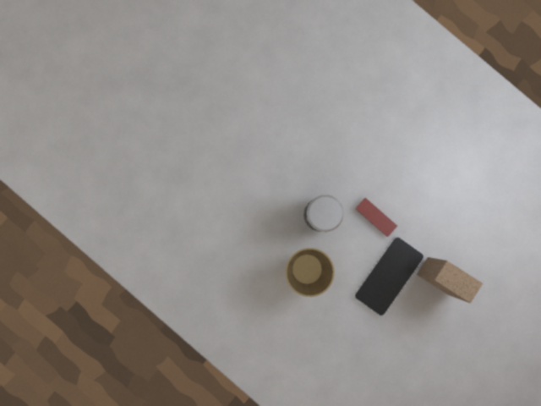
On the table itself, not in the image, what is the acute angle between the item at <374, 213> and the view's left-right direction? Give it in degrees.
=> approx. 41 degrees
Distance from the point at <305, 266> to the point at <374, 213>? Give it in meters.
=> approx. 0.167 m
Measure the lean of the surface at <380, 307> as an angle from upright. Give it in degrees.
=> approx. 90 degrees
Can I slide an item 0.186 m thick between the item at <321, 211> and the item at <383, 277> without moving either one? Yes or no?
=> no
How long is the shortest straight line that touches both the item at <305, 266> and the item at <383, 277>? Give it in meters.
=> approx. 0.070 m
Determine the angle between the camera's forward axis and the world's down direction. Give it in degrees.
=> approx. 2 degrees
